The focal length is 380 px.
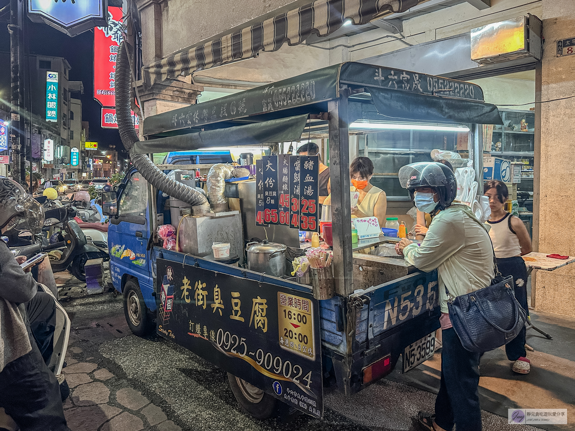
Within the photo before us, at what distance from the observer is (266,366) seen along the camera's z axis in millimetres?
3047

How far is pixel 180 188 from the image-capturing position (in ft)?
13.1

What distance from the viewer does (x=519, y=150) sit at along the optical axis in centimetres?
887

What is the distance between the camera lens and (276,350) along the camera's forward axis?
2988 millimetres

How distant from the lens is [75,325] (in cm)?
573

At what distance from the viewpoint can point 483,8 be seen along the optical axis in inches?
263

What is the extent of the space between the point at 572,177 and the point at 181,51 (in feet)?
22.8

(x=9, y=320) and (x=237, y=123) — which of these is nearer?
(x=9, y=320)

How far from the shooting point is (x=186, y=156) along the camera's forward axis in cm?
753

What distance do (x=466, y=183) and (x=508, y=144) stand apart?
15.3ft

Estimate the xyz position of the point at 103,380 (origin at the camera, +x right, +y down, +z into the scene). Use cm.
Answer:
(-199, 178, 413)

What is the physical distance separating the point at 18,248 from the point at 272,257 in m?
3.75

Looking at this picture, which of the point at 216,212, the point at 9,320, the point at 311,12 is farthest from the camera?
the point at 311,12

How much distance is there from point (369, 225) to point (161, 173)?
2.32m

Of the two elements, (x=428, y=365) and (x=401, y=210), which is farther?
(x=401, y=210)

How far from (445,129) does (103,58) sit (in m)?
10.7

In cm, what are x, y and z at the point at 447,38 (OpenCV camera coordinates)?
(296, -326, 706)

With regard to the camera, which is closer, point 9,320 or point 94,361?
point 9,320

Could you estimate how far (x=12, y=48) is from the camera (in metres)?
9.84

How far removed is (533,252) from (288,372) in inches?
166

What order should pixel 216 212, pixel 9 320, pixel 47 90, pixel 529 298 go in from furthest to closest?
pixel 47 90 > pixel 529 298 > pixel 216 212 > pixel 9 320

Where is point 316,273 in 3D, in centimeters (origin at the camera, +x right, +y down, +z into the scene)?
(20, 40, 262)

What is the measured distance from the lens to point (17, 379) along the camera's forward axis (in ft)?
7.99
